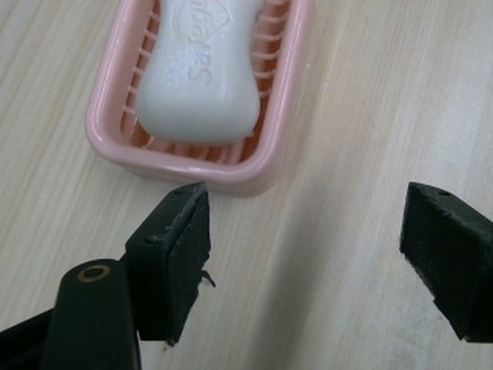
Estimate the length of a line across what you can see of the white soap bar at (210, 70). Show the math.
Physical span ~ 4.2 cm
Endpoints: (145, 67), (253, 73)
Span in pixels = sqrt((253 - 145)**2 + (73 - 67)**2) = 108 px
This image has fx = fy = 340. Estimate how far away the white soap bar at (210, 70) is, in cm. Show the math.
Depth = focal length * physical span / span in pixels = 340 * 4.2 / 108 = 13.2 cm
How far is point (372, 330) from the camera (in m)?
0.154
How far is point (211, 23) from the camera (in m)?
0.129
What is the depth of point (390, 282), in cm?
15.7
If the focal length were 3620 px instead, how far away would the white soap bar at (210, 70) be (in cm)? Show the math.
Depth = focal length * physical span / span in pixels = 3620 * 4.2 / 108 = 140.8 cm
